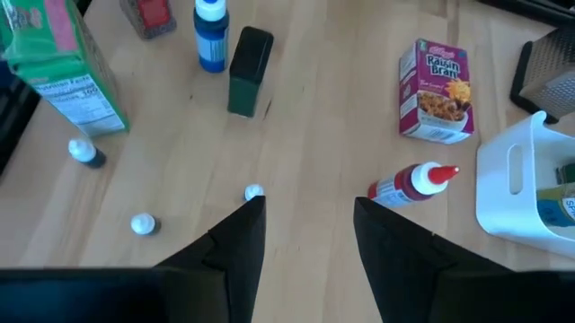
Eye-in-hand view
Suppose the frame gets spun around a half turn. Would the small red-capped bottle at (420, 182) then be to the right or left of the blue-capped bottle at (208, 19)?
Left
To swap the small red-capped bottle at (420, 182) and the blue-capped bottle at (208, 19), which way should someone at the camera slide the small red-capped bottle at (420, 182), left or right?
Left
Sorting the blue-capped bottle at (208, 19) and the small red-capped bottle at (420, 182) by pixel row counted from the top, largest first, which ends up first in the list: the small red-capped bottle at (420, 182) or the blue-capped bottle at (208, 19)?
The small red-capped bottle
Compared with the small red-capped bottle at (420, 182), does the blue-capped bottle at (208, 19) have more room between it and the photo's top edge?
No
